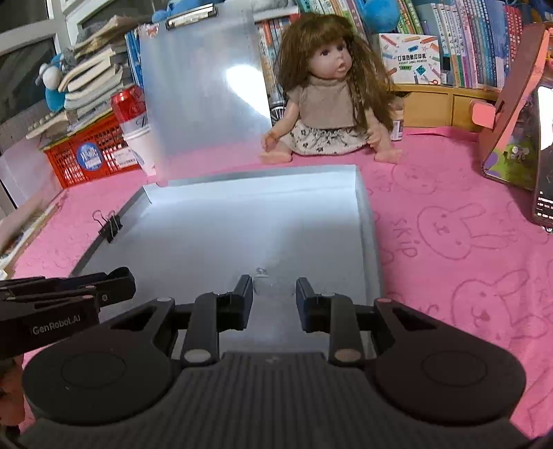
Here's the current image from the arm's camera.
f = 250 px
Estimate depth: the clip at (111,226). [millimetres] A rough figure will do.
285 millimeters.
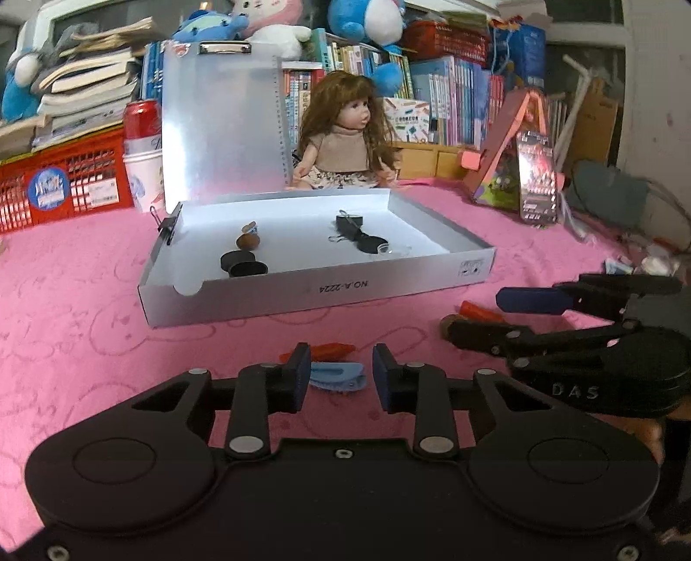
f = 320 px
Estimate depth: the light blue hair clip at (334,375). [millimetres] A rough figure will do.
172 millimeters.
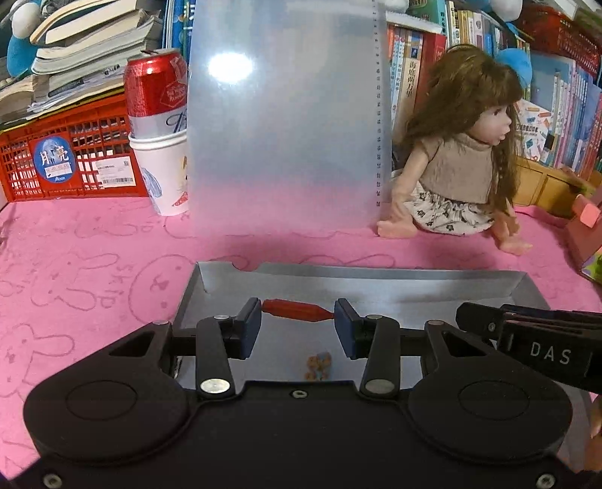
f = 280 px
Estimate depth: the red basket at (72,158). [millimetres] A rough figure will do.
299 millimeters.
